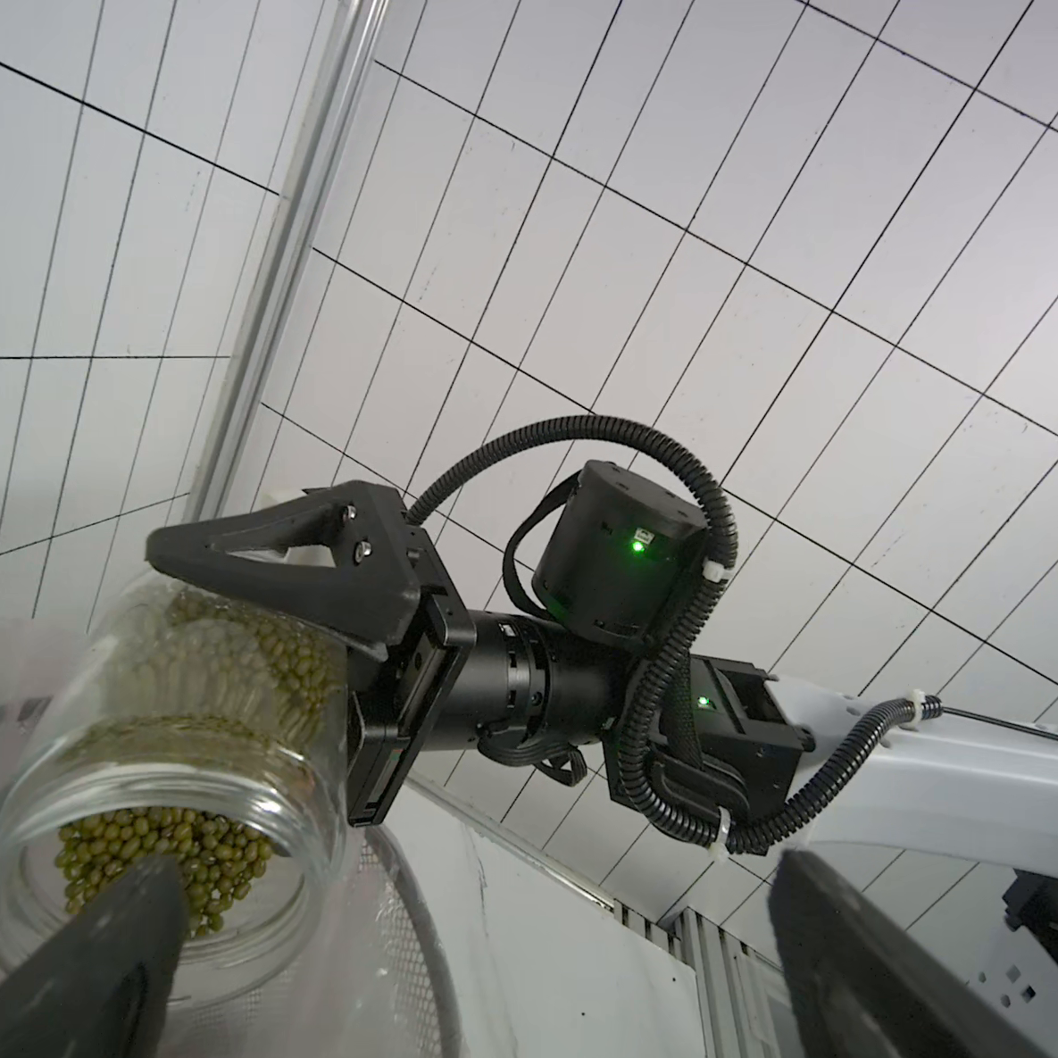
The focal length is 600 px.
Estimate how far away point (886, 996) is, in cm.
6.7
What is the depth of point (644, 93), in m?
0.505
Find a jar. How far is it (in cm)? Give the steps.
Location: (198, 712)
Endpoints: (25, 752), (339, 857)
Size in pixels = √((339 - 25)² + (857 - 752)²) = 331 px
Real size ≈ 7.8 cm
Distance = focal length · real size / size in pixels = 600 · 7.8 / 331 = 14.1 cm
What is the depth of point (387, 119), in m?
0.560
